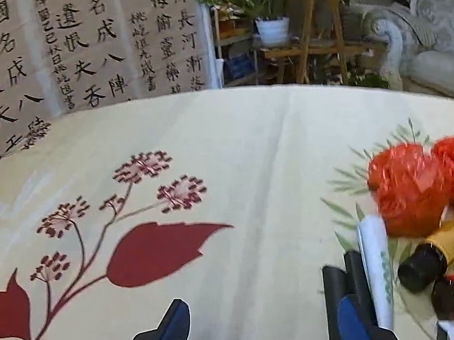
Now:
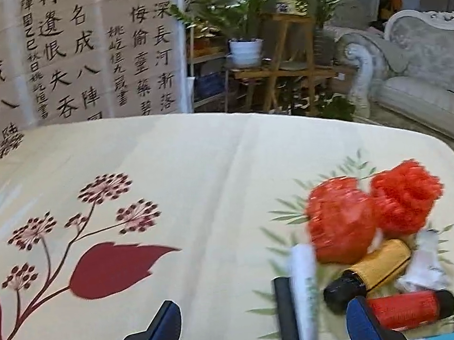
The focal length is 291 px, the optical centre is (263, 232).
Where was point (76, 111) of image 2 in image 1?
[104, 99]
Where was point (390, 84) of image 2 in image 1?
[422, 58]
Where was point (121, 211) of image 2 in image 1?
[162, 188]
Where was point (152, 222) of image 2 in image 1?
[198, 198]
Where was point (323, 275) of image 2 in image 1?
[395, 249]
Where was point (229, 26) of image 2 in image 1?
[253, 6]
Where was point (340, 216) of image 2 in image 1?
[413, 183]
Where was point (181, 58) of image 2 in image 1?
[207, 41]
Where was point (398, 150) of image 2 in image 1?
[451, 118]
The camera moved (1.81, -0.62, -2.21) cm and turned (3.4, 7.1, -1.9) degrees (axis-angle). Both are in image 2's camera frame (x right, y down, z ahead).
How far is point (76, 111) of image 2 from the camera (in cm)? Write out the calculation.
Match in image 1: (104, 99)
Lens distortion: too large to triangulate
Depth ≈ 76.4 cm
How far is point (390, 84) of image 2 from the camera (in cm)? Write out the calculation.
Match in image 1: (422, 58)
Lens distortion: too large to triangulate
Depth ≈ 142.1 cm
